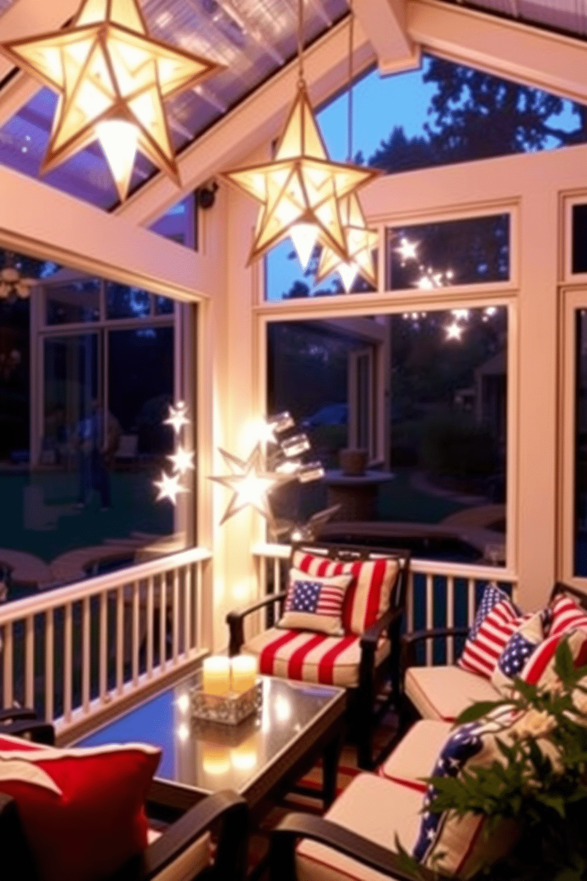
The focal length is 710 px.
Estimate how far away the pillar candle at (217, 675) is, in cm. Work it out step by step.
Edges: (216, 655), (216, 695)
Real size: about 16.0 cm
Size in the image = 695 - 655 = 40 px
Depth = focal length * real size / size in the image = 710 * 16.0 / 40 = 284.0 cm
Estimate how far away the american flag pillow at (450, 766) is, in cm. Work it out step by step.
Edges: (510, 703), (413, 858)
Real size: about 41.5 cm
Size in the image = sqrt((510 - 413)^2 + (858 - 703)^2) = 183 px
Depth = focal length * real size / size in the image = 710 * 41.5 / 183 = 161.0 cm
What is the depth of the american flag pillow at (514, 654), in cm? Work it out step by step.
Edges: (543, 614), (494, 686)
Real size: about 37.7 cm
Size in the image = sqrt((543 - 494)^2 + (686 - 614)^2) = 87 px
Depth = focal length * real size / size in the image = 710 * 37.7 / 87 = 307.7 cm
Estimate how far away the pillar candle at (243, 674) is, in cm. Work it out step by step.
Edges: (241, 654), (241, 693)
Real size: about 15.9 cm
Size in the image = 693 - 654 = 39 px
Depth = focal length * real size / size in the image = 710 * 15.9 / 39 = 289.5 cm
